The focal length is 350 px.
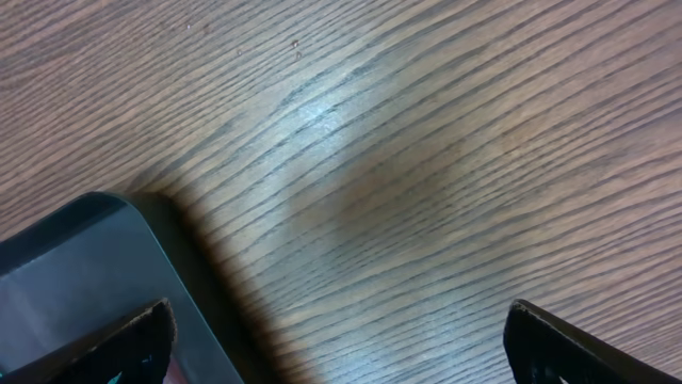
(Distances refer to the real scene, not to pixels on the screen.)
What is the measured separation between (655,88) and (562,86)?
0.05 m

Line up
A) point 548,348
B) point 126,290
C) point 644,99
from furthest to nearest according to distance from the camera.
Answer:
point 126,290 → point 644,99 → point 548,348

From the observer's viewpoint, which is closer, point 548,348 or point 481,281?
point 548,348

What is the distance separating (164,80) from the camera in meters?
0.20

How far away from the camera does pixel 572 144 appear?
19.3cm

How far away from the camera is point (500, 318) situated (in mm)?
211

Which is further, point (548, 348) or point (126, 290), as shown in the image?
point (126, 290)

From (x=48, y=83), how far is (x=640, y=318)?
382 mm

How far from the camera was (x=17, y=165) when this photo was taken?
0.21 metres

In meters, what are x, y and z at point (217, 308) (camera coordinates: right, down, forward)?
(-0.069, 0.068, 0.198)

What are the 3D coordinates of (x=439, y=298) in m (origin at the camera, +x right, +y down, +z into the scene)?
(0.062, 0.066, 0.212)

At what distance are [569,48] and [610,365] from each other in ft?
0.60

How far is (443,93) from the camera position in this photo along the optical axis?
0.19 meters

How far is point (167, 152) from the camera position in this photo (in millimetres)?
207

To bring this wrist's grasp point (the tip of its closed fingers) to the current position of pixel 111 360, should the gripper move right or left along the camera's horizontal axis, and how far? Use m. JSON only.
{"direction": "left", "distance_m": 0.046}

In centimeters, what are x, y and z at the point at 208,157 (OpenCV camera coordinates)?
(-7.7, -2.0, 20.6)

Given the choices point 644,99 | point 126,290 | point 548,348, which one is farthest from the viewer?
point 126,290

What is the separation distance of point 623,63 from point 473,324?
0.17m

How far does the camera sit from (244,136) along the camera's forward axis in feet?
0.67

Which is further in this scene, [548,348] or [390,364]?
[390,364]

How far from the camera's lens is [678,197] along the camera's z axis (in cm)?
19.4

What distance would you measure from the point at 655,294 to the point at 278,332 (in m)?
0.23

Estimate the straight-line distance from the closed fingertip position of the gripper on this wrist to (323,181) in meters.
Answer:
0.12

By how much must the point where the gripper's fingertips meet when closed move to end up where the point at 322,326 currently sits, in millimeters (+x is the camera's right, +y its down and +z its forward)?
(-10, 52, 125)

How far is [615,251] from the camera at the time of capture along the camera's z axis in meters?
0.20

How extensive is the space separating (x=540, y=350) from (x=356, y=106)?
0.489 feet

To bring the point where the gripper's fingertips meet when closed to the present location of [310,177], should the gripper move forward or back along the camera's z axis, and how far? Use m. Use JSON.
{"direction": "forward", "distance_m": 0.110}
